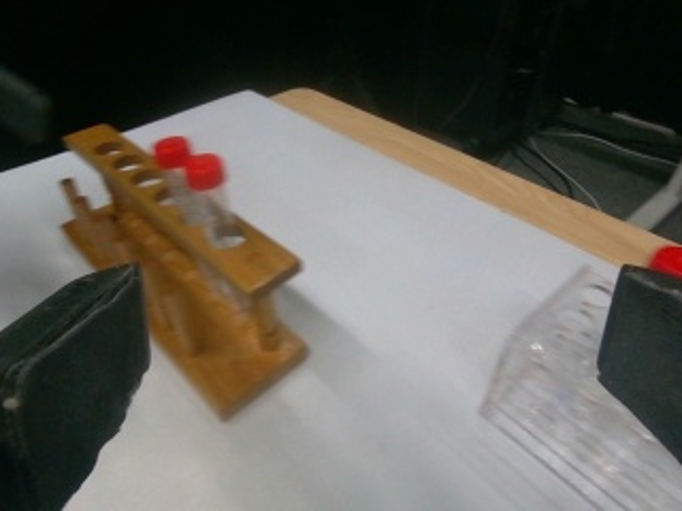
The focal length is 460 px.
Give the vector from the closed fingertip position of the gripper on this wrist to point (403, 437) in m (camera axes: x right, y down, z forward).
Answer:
(0.030, 0.097, 0.151)

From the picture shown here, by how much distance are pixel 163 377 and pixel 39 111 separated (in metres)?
0.17

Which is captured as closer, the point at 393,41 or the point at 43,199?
the point at 43,199

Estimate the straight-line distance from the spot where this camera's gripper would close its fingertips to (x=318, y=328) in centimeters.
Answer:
21.6

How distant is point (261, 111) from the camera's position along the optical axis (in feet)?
1.93

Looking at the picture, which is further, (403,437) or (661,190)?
(661,190)

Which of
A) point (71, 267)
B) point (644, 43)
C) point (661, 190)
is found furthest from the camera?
point (644, 43)

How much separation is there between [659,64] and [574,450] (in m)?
2.04

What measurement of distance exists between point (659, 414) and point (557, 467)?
202 millimetres

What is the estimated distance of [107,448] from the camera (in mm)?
255

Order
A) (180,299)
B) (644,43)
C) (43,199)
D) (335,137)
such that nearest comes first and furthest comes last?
(180,299) < (43,199) < (335,137) < (644,43)

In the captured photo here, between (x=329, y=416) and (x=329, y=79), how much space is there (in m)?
1.54

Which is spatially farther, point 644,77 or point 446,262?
point 644,77

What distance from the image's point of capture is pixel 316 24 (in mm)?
1469

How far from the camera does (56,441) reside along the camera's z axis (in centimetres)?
6.0

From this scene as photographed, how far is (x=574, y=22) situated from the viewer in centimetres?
160.8

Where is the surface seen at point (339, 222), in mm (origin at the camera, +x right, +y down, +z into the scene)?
(-1, -29, 414)

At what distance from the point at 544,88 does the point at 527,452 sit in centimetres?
160.8

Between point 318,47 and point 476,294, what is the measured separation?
54.46 inches

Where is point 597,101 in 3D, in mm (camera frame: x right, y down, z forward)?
(1079, -650, 1972)

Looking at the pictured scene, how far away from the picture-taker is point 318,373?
29.5 cm

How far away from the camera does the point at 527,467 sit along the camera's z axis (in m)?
0.25

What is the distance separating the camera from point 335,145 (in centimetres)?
52.1

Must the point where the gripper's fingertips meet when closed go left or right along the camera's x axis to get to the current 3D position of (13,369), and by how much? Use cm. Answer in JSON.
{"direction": "left", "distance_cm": 4.5}

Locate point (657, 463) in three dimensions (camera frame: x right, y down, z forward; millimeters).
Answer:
(149, 98, 222)

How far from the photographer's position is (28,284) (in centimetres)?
35.2

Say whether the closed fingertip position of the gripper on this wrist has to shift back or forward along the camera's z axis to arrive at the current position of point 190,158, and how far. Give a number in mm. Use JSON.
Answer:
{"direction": "forward", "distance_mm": 122}
